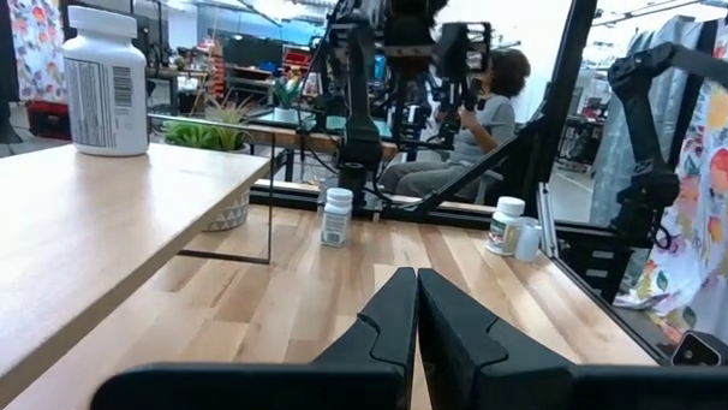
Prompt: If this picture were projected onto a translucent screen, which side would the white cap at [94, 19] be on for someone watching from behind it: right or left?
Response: Right.

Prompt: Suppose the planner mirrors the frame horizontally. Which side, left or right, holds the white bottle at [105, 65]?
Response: Right.

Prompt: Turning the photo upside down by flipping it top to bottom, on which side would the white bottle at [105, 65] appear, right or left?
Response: Left.

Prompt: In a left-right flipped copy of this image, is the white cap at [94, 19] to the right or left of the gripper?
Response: Right.

